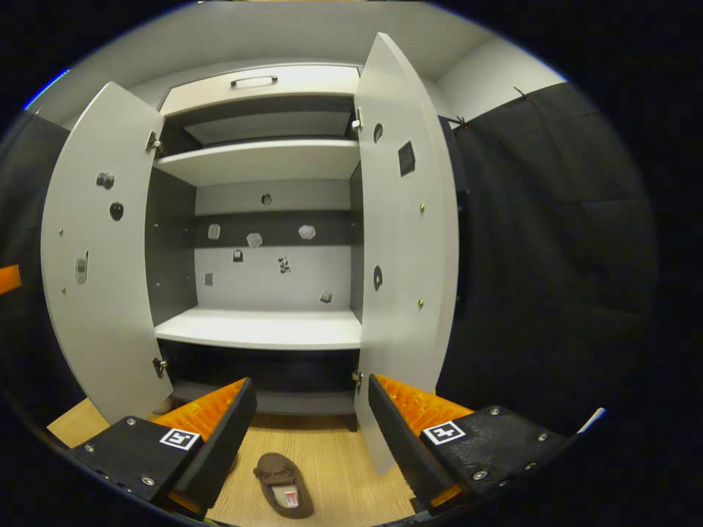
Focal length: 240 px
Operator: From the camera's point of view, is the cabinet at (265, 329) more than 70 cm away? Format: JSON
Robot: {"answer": false}
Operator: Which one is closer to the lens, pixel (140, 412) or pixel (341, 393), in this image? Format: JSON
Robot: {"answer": "pixel (140, 412)"}
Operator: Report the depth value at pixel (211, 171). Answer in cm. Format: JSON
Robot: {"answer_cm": 51.6}
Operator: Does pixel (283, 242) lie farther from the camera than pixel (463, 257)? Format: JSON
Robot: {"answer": false}
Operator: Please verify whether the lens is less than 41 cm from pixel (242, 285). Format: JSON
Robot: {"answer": false}
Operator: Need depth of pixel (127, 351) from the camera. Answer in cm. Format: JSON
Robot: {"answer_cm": 26.4}
